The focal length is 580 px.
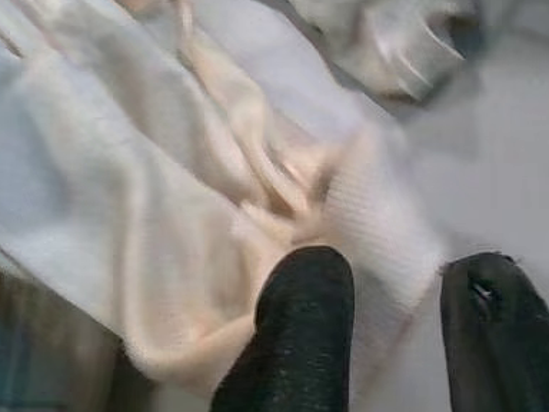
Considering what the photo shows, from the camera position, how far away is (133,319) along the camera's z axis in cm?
13.3

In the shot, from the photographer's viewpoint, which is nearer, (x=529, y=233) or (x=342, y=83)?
(x=529, y=233)

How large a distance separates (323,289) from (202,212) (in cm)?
7.6

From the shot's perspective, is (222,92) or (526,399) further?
(222,92)

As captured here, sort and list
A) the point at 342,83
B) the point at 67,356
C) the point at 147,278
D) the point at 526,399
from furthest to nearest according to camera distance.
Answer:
the point at 342,83, the point at 67,356, the point at 147,278, the point at 526,399

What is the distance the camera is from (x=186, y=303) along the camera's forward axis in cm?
13.8

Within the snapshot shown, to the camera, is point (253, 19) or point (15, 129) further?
point (253, 19)

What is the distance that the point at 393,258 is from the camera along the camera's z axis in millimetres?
111

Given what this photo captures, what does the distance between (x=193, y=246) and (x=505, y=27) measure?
8.55 inches

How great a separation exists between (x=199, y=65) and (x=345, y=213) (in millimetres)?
141

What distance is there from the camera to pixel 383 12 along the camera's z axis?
298mm

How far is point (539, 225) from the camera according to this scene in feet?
0.71

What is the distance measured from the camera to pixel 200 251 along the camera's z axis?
0.15 metres

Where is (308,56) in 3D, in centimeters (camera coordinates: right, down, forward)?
(1.8, -7.7, 30.4)

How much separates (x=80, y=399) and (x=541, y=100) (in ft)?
0.72

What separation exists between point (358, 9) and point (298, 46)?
0.04m

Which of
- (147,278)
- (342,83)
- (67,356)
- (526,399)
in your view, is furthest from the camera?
(342,83)

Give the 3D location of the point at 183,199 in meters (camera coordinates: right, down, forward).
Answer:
(-0.023, -0.001, 0.155)

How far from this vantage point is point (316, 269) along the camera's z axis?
9.0cm

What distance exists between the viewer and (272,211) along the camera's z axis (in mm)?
168

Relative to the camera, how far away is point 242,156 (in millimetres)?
193

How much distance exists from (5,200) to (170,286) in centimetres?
4.5

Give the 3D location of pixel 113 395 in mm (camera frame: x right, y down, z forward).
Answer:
(-56, 67, 208)
